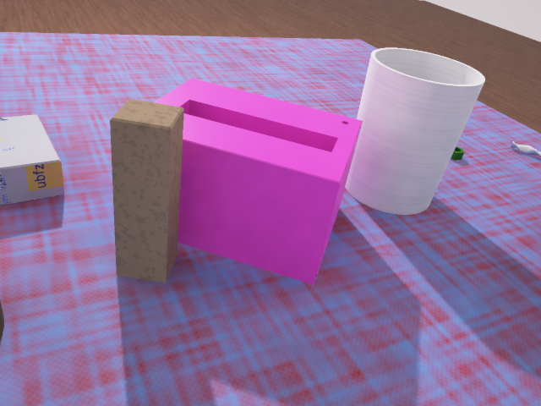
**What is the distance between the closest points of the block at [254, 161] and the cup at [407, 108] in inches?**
approximately 0.6 inches

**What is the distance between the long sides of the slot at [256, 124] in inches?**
approximately 0.7 inches

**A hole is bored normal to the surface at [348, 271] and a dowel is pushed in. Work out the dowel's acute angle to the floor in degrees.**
approximately 90 degrees

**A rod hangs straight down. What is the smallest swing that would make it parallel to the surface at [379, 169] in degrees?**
approximately 3 degrees

